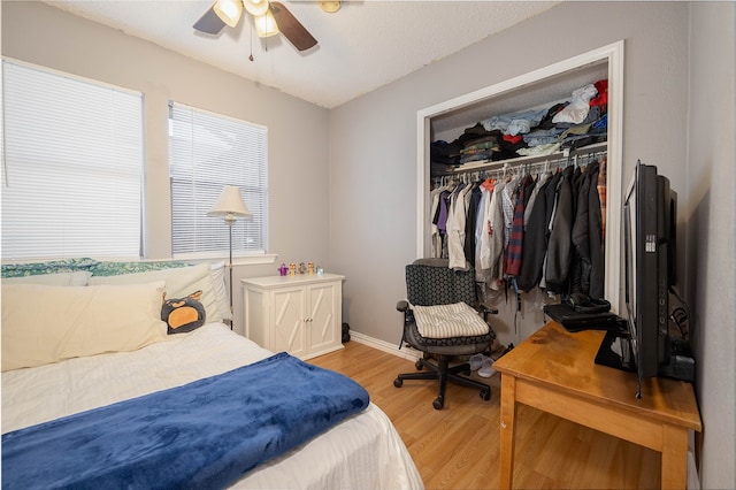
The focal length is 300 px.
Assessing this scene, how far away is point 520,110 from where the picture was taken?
2.82 metres

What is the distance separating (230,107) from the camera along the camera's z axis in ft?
9.06

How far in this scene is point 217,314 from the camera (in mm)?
2043

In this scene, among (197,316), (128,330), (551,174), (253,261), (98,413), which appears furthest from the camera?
(253,261)

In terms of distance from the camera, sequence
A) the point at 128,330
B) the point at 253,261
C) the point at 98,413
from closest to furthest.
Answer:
the point at 98,413
the point at 128,330
the point at 253,261

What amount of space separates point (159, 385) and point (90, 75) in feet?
7.45

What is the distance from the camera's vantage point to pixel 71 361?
142cm

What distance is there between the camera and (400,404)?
2.04 meters

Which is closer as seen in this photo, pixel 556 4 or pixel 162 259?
pixel 556 4

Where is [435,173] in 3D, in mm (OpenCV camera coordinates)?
(668, -714, 2959)

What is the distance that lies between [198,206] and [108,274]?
892 millimetres

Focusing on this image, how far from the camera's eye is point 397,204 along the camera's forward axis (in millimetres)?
2871

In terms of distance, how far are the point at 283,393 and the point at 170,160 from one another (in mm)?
2301

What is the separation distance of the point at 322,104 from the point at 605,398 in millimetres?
3451

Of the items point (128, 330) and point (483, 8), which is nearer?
point (128, 330)

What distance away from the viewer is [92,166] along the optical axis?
6.97 ft

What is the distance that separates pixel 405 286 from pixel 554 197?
4.65 ft

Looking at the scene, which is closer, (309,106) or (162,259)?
(162,259)

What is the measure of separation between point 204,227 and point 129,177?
0.64 metres

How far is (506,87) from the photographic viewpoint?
2160 millimetres

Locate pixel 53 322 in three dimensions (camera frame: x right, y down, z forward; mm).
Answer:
(-1521, 375, 1440)

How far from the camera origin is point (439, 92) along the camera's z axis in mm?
2551

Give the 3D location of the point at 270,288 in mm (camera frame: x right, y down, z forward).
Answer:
(-840, 373, 2574)
